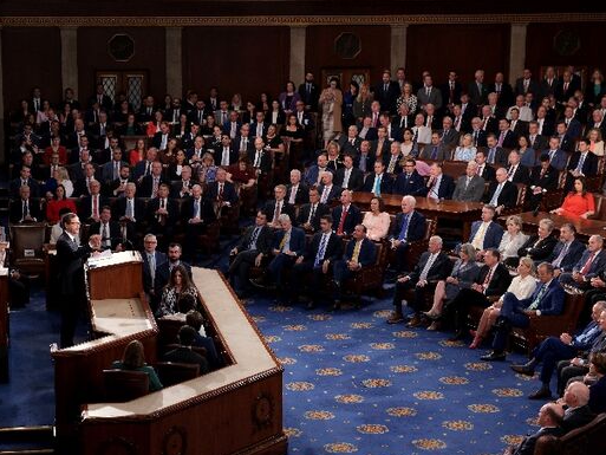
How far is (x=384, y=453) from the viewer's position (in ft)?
36.1

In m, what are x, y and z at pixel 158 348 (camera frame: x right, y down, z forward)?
(-1.36, 1.14, 12.10)

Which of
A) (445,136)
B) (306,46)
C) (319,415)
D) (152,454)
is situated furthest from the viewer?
(306,46)

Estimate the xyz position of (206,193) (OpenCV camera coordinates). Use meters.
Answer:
(-1.38, -0.49, 18.29)

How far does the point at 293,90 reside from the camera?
74.4 ft

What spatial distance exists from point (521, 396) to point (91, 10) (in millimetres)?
13140

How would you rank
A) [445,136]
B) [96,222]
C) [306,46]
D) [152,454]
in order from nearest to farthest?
[152,454] < [96,222] < [445,136] < [306,46]

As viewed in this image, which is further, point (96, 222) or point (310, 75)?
point (310, 75)

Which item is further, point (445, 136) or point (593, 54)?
point (593, 54)

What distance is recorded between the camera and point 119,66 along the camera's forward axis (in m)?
23.6

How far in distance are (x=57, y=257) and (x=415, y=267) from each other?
4.55 meters

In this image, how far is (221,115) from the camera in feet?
71.1

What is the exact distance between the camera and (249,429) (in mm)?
10763

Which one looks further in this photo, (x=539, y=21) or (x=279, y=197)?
(x=539, y=21)

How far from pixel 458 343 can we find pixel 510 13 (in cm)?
1122

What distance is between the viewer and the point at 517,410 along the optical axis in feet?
40.0

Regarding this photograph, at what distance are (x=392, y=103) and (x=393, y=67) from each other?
2.10 m

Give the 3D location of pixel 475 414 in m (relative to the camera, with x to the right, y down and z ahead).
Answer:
(1.60, 1.74, 12.05)

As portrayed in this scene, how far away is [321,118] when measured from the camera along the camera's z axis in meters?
22.3

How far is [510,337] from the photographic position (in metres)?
14.0

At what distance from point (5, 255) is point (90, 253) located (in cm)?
96

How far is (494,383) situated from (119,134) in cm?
1012

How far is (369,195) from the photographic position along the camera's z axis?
59.5 feet
